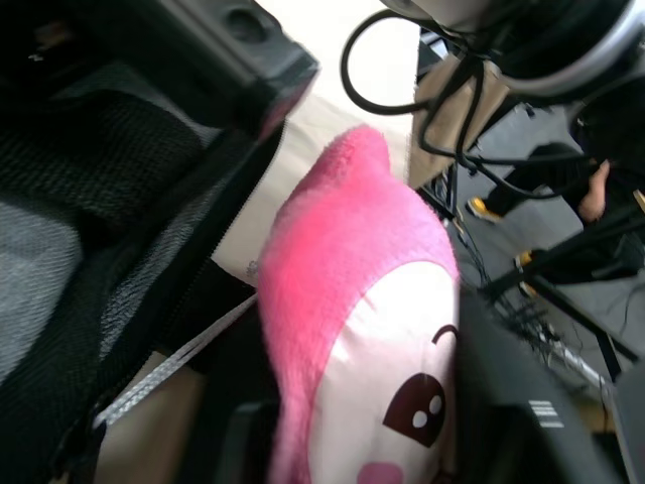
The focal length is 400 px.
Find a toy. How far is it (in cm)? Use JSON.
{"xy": [352, 333], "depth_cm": 5.9}
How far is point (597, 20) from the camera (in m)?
0.152
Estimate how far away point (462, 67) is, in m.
0.199
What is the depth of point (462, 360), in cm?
6.5
